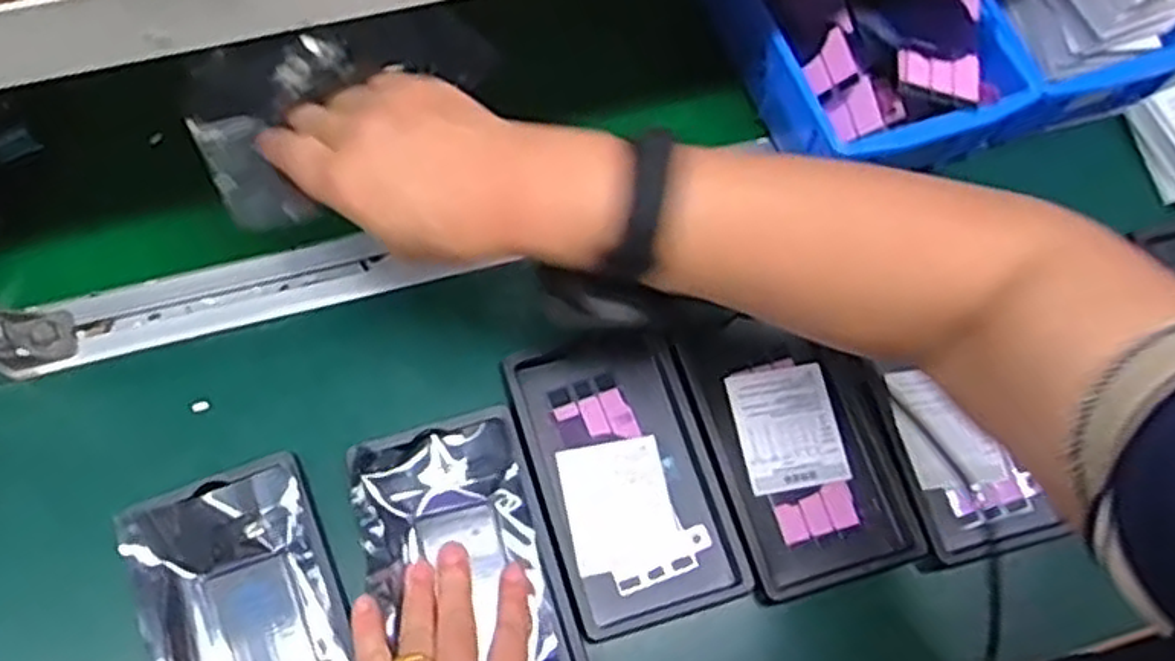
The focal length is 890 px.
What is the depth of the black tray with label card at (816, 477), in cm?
49.0
